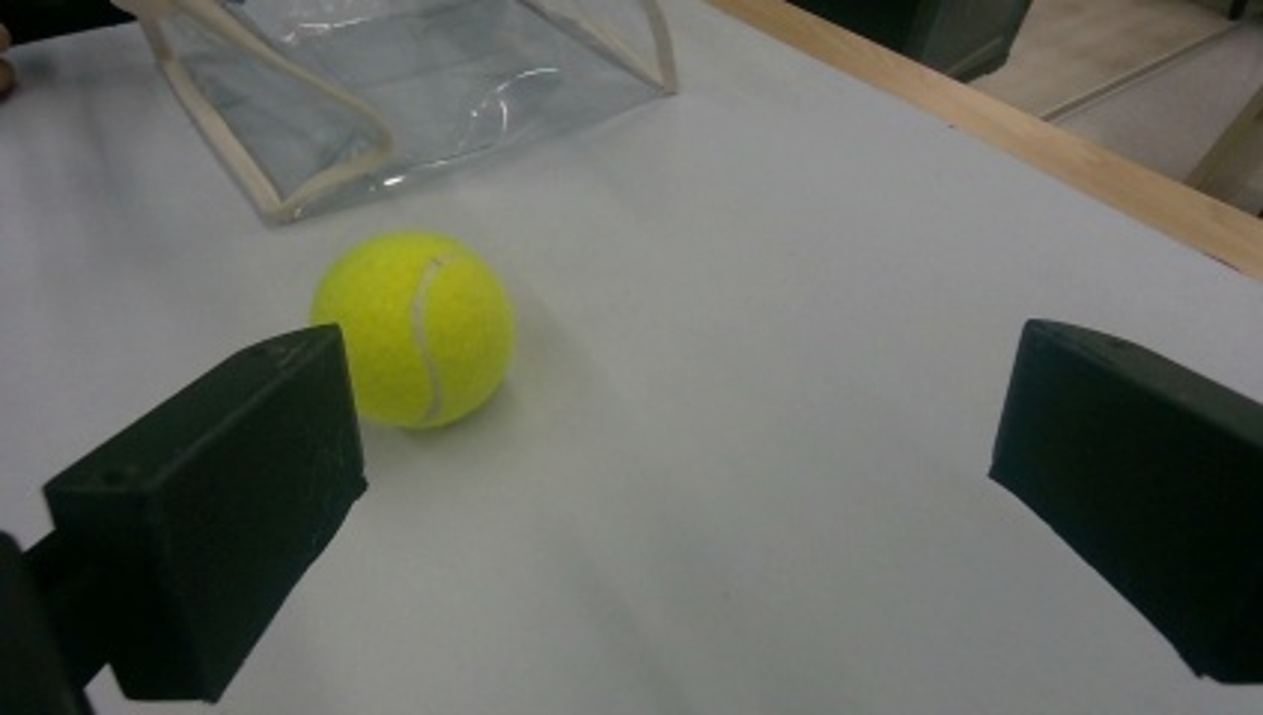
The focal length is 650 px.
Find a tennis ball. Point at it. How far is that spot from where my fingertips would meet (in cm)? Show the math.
Where the fingertips would meet: at (681, 394), depth: about 11.2 cm
Tennis ball: at (409, 293), depth: about 19.3 cm
Ahead = object depth - fingertip depth = 19.3 - 11.2 = 8.1 cm
Right of the fingertips: about -7.5 cm
Down from the fingertips: about -2.5 cm
Straight-line distance = sqrt(ahead^2 + right^2 + down^2) = sqrt(8.1^2 + (-7.5)^2 + (-2.5)^2) = 11.3 cm
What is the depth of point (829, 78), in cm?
42.0
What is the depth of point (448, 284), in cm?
19.9
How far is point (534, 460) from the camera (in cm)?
22.9
